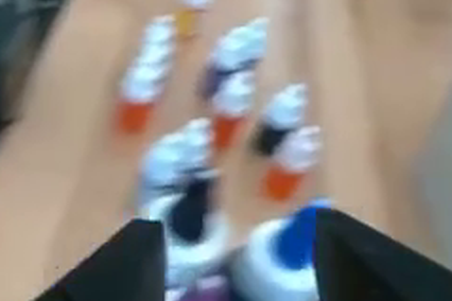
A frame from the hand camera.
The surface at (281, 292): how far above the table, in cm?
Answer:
9.2 centimetres
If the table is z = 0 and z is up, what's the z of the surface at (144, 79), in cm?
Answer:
3.7 centimetres
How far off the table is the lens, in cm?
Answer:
24.5 centimetres
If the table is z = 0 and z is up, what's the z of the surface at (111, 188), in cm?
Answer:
0.0 centimetres
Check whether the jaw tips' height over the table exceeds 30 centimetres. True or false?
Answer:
False
